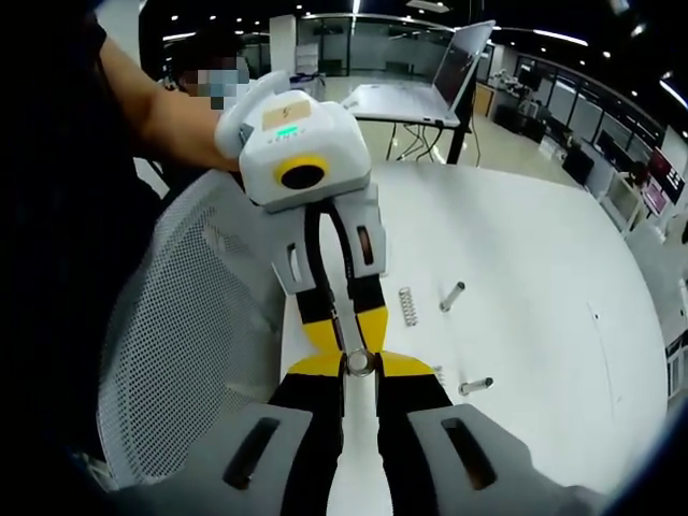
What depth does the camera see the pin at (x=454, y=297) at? about 25cm
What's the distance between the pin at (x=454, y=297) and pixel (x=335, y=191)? about 20cm
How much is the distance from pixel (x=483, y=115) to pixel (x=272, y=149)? about 540cm
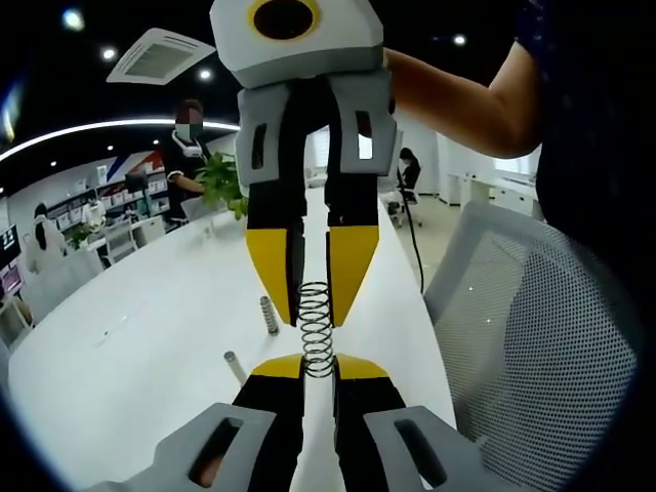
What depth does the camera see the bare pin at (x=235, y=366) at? about 17cm
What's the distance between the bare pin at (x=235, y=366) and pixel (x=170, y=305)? about 29cm
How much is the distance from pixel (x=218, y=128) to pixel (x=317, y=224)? about 515cm
